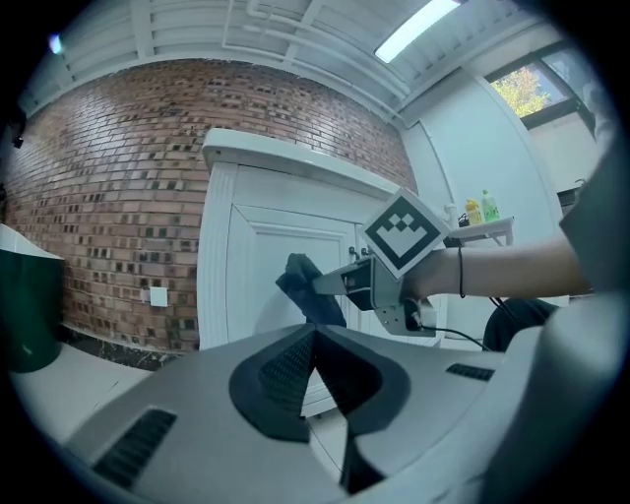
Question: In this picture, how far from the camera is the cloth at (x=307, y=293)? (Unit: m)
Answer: 0.225 meters

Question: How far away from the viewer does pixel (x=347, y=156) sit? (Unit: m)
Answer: 1.117 meters

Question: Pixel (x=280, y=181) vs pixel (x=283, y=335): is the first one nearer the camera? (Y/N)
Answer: N

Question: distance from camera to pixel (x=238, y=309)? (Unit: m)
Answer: 0.247 meters

